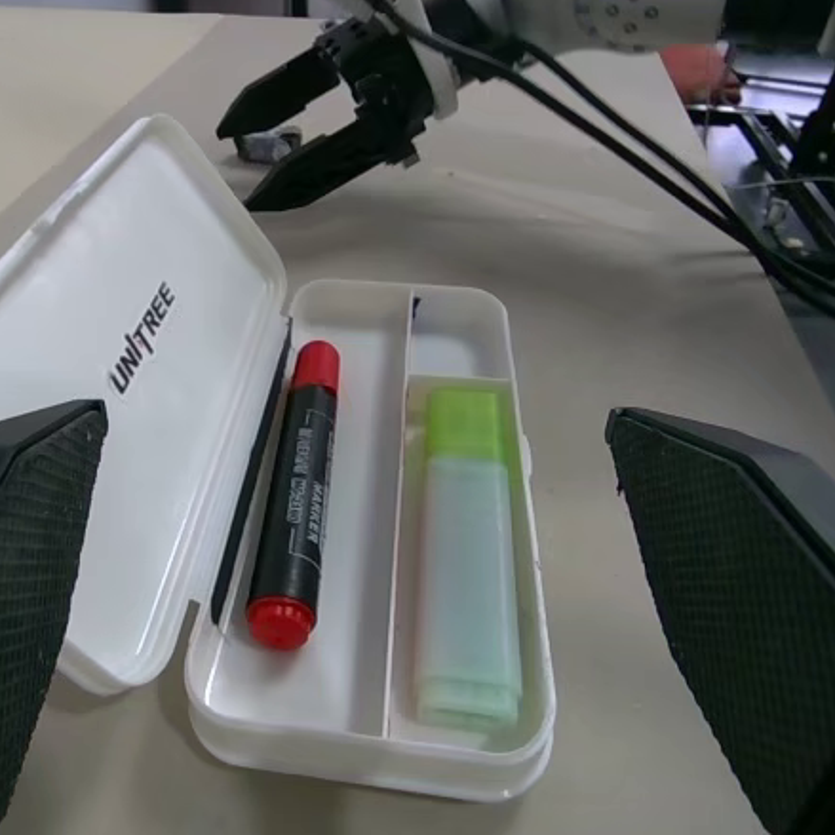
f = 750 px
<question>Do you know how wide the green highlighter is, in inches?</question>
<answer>1.0 in</answer>
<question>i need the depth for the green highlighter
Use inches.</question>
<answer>7.8 in</answer>
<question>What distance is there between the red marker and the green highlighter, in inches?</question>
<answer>2.0 in</answer>
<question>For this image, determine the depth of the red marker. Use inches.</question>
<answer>8.2 in</answer>
